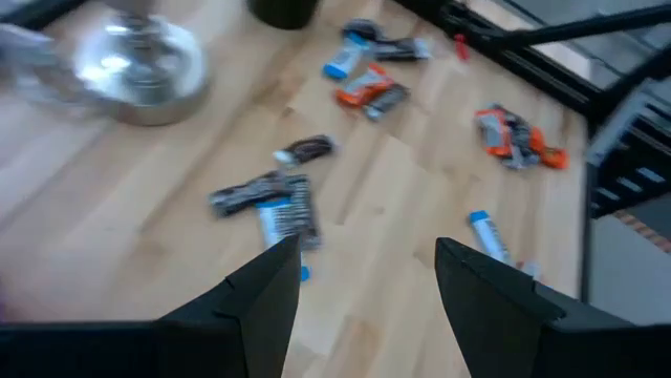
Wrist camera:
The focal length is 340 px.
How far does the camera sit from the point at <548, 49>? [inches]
It's 26.0in away.
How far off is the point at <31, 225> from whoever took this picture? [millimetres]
It's 299mm away.
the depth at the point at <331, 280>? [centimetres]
Its depth is about 35.6cm.
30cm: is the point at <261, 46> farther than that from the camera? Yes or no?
yes
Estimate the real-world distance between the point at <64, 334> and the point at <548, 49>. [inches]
That's roughly 32.2in.
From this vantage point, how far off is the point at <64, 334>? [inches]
About 1.4in from the camera.
